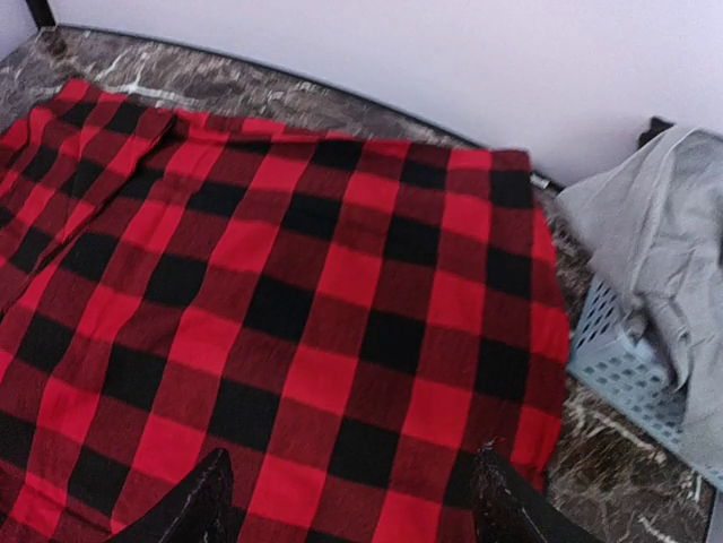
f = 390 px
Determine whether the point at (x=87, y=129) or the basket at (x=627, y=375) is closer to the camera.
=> The basket at (x=627, y=375) is nearer the lens.
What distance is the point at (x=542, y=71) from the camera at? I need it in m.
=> The point at (x=542, y=71) sits about 0.288 meters away.
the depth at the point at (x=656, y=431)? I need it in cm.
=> It's roughly 23.4 centimeters from the lens.
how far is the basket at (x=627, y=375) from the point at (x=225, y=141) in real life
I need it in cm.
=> I get 37.3 centimeters.
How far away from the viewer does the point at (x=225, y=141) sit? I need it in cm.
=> Estimated at 32.1 centimeters.
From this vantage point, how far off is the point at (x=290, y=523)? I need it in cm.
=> That's 19.9 centimeters.
